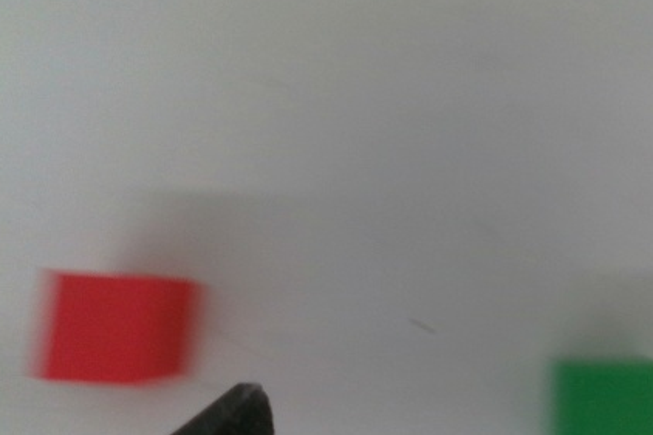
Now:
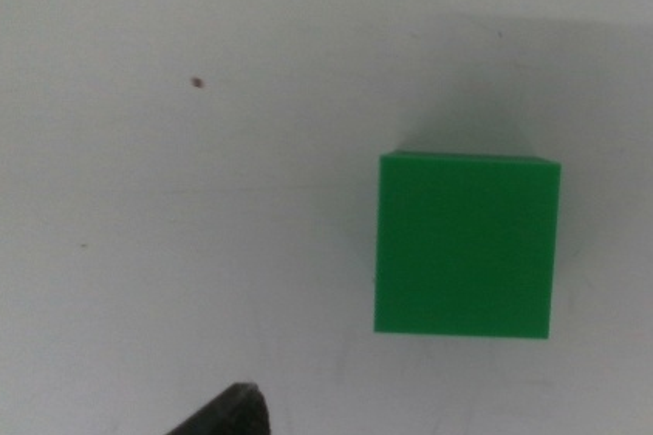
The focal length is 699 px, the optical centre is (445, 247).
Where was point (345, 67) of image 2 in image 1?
[515, 307]
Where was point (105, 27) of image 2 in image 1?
[362, 291]
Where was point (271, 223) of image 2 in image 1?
[469, 414]
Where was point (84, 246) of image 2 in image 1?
out of view
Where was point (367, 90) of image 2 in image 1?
[529, 321]
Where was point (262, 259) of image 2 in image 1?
out of view
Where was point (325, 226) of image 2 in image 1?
[506, 414]
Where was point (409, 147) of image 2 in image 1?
[559, 356]
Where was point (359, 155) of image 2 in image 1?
[526, 364]
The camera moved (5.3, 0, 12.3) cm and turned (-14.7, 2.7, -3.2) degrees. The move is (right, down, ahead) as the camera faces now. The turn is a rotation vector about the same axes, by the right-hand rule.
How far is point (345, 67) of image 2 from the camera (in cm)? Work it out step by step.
In image 1: (515, 307)
Lens distortion: small
With the camera's turn undone = (515, 307) rotated by (14.7, -2.7, 3.2) degrees = (484, 129)
Parallax in x = 484 - 345 = 139 px
Pixels from centre = 484 - 445 = 39 px
Depth = (focal length × move right - pixels from centre × move ahead) / parallax = (699 × 5.3 - 39 × 12.3) / 139 = (3704.7 - 479.7) / 139 = 3225 / 139 = 23.2 cm
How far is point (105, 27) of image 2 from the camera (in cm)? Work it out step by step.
In image 1: (362, 291)
Lens distortion: small
With the camera's turn undone = (362, 291) rotated by (14.7, -2.7, 3.2) degrees = (329, 104)
Parallax in x = 329 - 105 = 224 px
Pixels from centre = 329 - 445 = -116 px
Depth = (focal length × move right - pixels from centre × move ahead) / parallax = (699 × 5.3 - (-116) × 12.3) / 224 = (3704.7 - (-1426.8)) / 224 = 5131.5 / 224 = 22.9 cm
